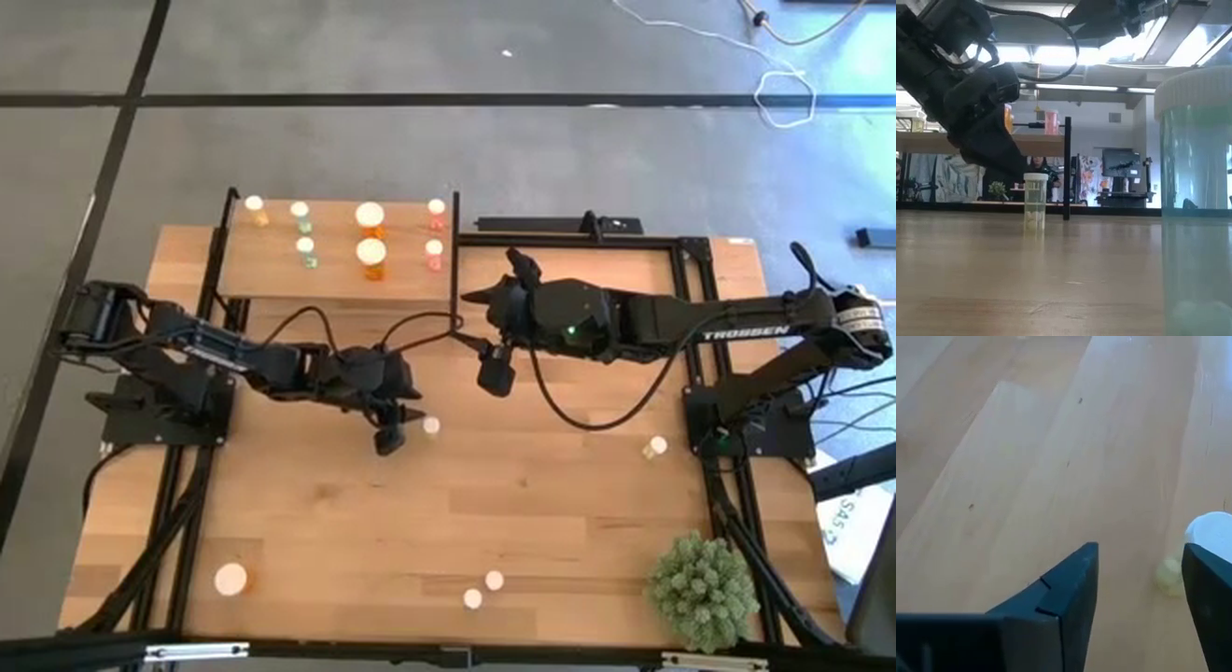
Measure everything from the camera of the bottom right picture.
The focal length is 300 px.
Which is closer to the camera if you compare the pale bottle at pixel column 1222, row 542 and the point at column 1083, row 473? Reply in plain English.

Closer: the pale bottle at pixel column 1222, row 542

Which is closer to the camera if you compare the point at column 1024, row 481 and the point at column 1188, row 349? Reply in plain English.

Closer: the point at column 1024, row 481

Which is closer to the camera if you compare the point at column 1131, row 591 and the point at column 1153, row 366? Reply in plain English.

Closer: the point at column 1131, row 591

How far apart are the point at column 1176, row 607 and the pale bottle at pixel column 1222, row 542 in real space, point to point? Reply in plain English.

64 mm

